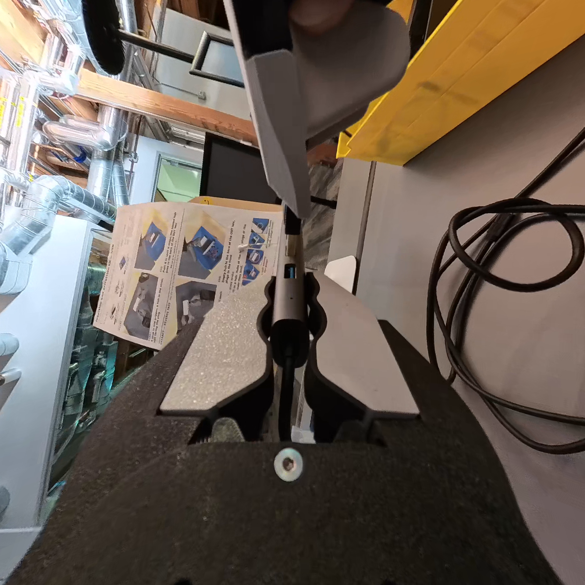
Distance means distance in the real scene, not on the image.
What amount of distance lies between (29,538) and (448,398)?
3.812m

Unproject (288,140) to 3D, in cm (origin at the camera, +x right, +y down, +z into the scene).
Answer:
(-0.1, -5.5, 8.8)

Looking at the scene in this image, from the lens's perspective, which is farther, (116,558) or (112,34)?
(112,34)

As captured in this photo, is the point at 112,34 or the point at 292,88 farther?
the point at 112,34

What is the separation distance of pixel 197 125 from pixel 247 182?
2.342 meters

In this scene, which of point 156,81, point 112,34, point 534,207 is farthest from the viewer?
point 156,81

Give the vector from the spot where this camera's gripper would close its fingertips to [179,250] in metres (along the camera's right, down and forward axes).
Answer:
(-0.212, -0.070, 0.318)

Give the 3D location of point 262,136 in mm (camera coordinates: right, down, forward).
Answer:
(-11, -57, 90)

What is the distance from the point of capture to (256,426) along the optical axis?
10.8 cm

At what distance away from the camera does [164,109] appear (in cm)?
250.6

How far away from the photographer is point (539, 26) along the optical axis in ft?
0.569

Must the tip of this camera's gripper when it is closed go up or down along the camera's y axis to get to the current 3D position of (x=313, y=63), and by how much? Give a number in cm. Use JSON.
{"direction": "up", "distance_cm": 6.8}

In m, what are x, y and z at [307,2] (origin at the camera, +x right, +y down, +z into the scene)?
(0.004, -0.086, 0.073)

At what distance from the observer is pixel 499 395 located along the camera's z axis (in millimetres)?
193

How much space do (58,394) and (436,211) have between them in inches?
131.01

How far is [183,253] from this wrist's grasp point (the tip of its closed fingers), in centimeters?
38.2

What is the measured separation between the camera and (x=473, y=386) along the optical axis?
0.659ft

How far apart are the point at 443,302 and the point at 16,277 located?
124.59 inches

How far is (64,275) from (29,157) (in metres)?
1.090

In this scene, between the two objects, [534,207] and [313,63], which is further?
[534,207]

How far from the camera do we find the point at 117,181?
3.116 m

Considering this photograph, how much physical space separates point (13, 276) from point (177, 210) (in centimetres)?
270.6

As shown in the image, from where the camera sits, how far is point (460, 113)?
0.848 feet

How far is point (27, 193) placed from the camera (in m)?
2.101

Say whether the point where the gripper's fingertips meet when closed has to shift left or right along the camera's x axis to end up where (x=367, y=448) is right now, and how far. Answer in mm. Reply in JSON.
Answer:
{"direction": "right", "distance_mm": 17}

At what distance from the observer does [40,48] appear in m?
2.112

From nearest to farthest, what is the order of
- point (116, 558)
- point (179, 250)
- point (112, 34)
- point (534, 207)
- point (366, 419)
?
1. point (116, 558)
2. point (366, 419)
3. point (534, 207)
4. point (179, 250)
5. point (112, 34)
